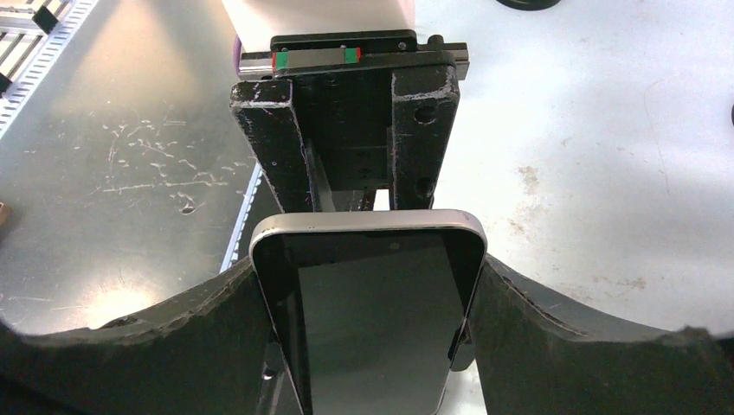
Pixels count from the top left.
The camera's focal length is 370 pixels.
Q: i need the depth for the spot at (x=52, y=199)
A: 42.2 centimetres
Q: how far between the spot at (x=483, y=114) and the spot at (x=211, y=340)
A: 42.8 centimetres
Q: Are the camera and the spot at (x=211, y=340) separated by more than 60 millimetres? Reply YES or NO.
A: YES
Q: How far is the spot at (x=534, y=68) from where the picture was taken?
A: 47.8 centimetres
